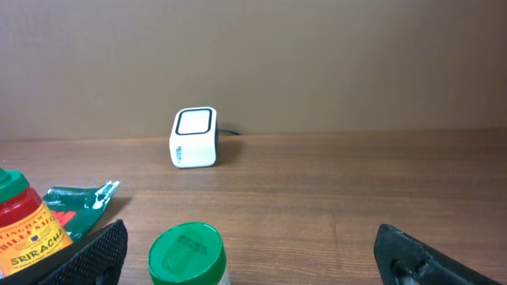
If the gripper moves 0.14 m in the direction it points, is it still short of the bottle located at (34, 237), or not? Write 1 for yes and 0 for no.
0
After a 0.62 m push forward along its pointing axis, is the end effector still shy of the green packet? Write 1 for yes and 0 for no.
0
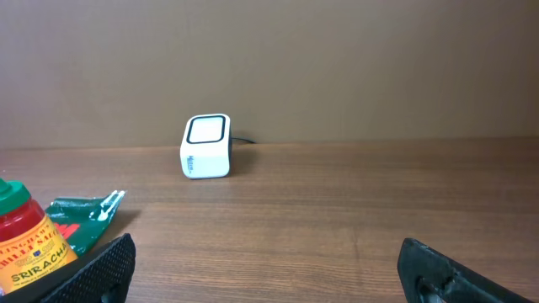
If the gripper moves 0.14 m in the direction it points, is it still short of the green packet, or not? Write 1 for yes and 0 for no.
1
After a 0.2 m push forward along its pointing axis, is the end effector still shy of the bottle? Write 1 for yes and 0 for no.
0
